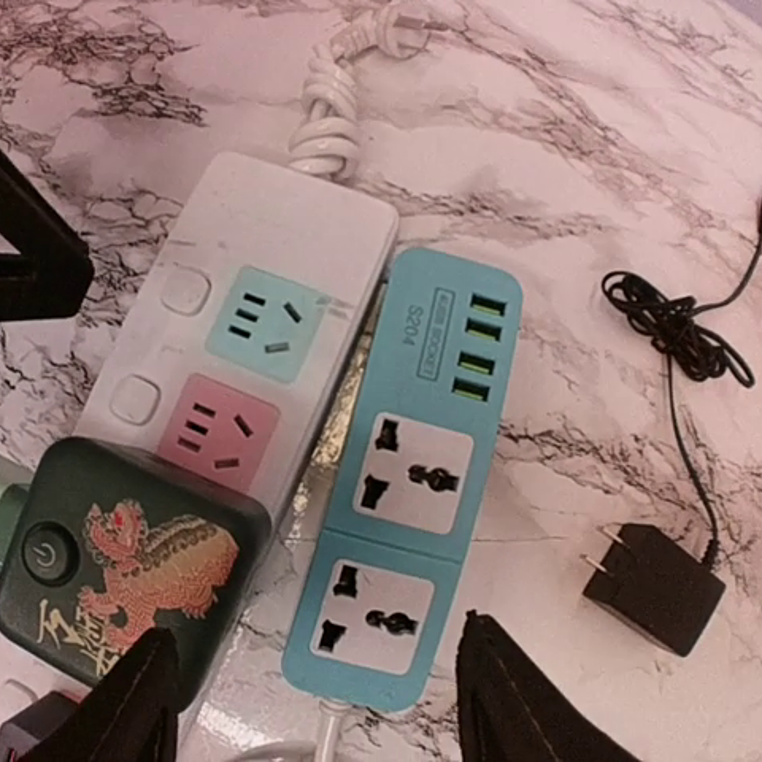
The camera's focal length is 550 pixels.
Packing a shelf left to right in the order shown in the photo, does the plug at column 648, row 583 go in before or after the teal outlet at column 267, row 321?
Answer: after
If the screen darkens row by row starting at the bottom, which of the pink outlet at column 218, row 435 or the plug goes dark first?
Answer: the plug
Sweeping your eyes across this photo in one direction, from which side, right or left, should you start so that the pink outlet at column 218, row 435 is seen before the plug?
Answer: left
